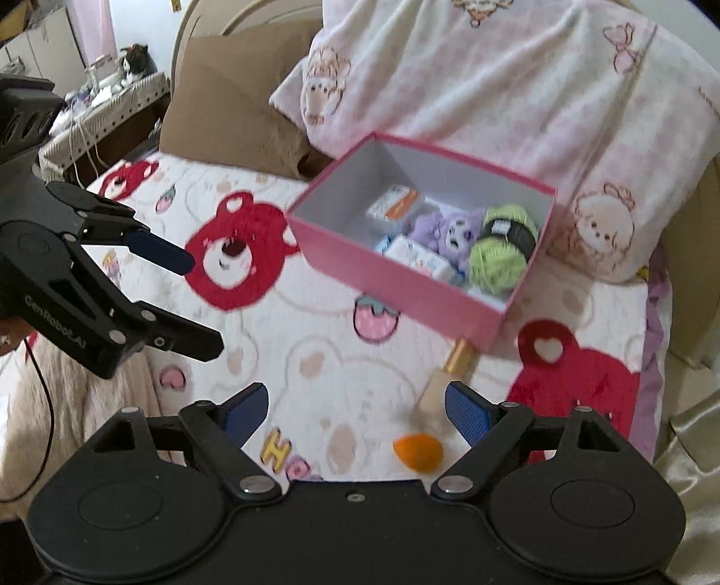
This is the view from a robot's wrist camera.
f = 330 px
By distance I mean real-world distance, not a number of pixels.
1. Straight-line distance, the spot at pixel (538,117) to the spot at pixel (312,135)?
Approximately 37.2 cm.
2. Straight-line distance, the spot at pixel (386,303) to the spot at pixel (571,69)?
Approximately 39.2 cm.
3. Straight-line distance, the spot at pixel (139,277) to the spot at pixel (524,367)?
Approximately 63.6 cm.
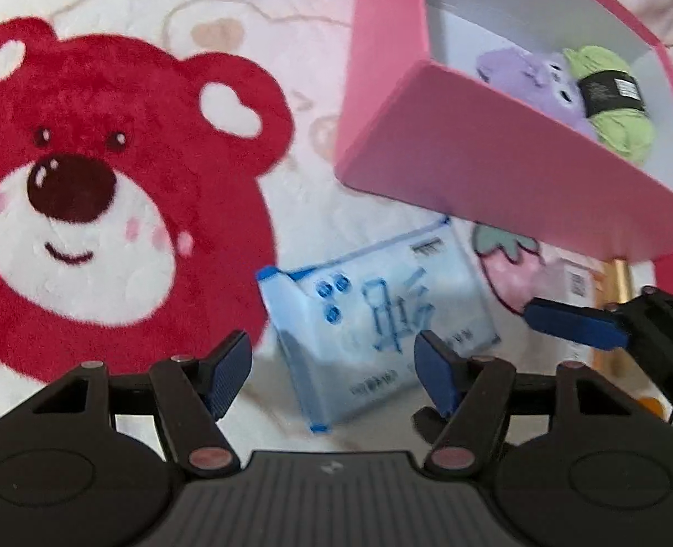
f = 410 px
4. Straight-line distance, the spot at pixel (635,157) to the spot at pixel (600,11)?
Approximately 13.5 cm.
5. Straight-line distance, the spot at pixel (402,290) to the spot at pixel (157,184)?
Approximately 14.0 cm.
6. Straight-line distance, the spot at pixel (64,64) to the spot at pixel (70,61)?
Approximately 0.5 cm.
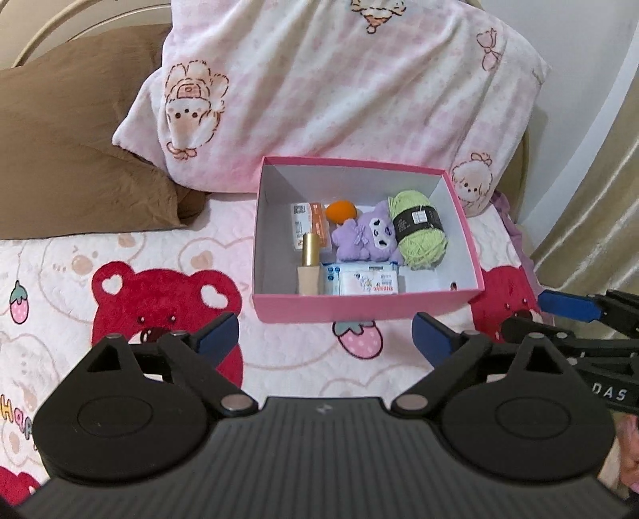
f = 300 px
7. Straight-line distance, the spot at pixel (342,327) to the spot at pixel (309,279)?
Approximately 8.4 cm.
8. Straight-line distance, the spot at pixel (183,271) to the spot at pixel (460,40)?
Approximately 53.5 cm.
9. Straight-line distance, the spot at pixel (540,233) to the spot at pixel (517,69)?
Approximately 74.9 cm.
